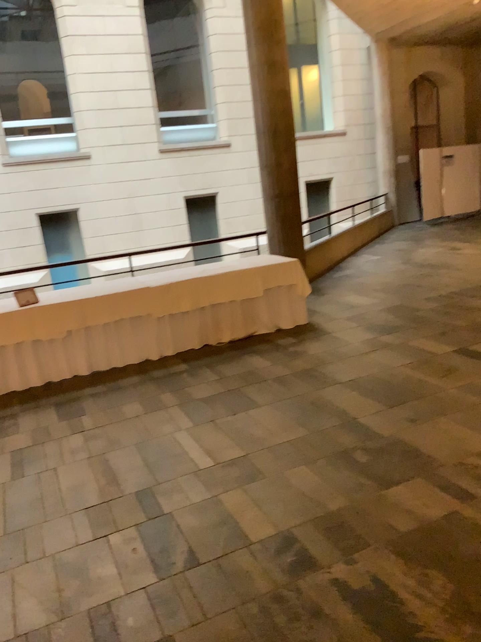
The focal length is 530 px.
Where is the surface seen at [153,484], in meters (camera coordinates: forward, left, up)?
(2.99, 0.48, -0.95)

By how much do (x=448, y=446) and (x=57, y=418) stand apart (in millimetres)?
2803

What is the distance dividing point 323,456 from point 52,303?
306 centimetres

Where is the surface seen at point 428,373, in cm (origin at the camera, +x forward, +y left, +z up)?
(409, -145, -46)

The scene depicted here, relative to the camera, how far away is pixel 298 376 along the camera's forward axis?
14.4ft

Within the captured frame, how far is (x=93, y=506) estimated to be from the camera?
283 centimetres

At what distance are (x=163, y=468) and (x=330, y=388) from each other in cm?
149

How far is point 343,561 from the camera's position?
221 cm

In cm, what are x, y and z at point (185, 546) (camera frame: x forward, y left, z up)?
(243, 25, -106)

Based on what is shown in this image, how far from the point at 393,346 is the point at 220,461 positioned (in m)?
2.28

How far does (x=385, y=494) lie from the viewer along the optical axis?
262cm

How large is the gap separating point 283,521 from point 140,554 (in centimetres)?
67

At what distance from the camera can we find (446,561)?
213cm

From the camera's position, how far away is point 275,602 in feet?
6.70

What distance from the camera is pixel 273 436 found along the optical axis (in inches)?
134

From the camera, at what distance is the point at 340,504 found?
2600 millimetres

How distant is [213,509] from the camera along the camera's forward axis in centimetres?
269

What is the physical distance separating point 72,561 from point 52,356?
2835 mm
